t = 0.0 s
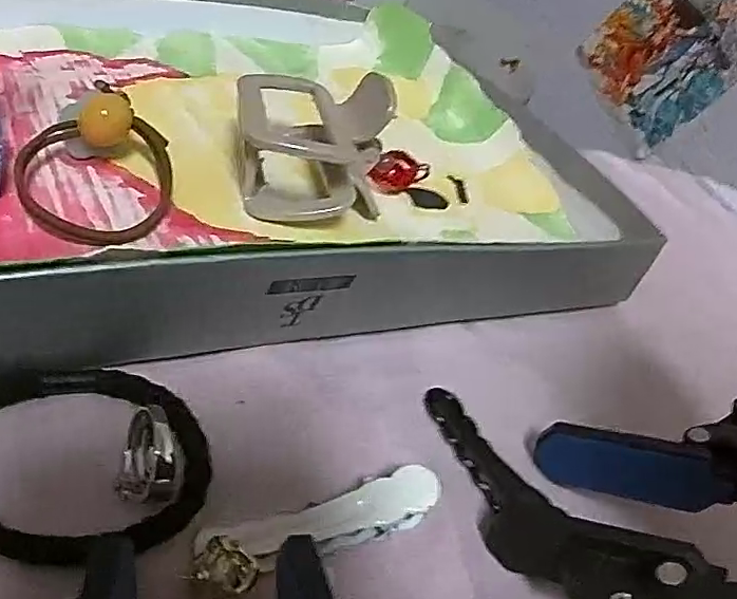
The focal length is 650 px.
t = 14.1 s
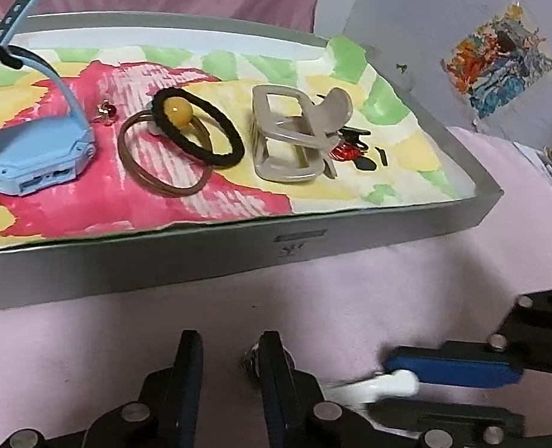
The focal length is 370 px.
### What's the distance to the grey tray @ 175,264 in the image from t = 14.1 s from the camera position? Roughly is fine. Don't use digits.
twelve centimetres

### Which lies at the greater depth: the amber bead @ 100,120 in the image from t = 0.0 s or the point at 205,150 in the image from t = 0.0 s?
the point at 205,150 in the image from t = 0.0 s

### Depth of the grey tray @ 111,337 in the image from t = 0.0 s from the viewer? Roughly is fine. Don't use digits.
thirteen centimetres

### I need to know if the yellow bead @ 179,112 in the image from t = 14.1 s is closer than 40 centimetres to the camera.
yes

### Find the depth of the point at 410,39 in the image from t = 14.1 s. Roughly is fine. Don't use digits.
one hundred fourteen centimetres

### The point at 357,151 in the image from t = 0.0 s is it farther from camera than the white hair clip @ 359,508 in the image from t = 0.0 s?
yes

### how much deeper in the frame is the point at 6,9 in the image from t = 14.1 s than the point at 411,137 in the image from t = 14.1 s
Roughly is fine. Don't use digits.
forty-eight centimetres

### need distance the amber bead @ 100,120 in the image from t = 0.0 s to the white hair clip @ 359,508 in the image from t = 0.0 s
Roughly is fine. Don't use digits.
fourteen centimetres

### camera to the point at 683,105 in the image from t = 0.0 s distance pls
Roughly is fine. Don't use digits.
ninety-nine centimetres

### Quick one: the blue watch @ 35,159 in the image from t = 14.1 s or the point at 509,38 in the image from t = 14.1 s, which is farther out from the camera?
the point at 509,38 in the image from t = 14.1 s

